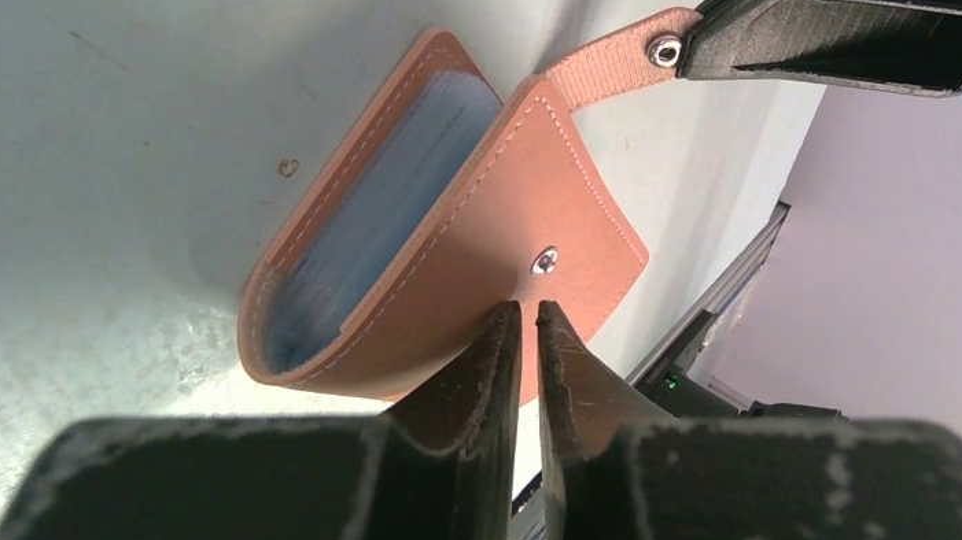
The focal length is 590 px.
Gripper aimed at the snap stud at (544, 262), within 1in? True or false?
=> True.
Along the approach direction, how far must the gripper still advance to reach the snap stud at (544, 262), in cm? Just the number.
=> 0.6
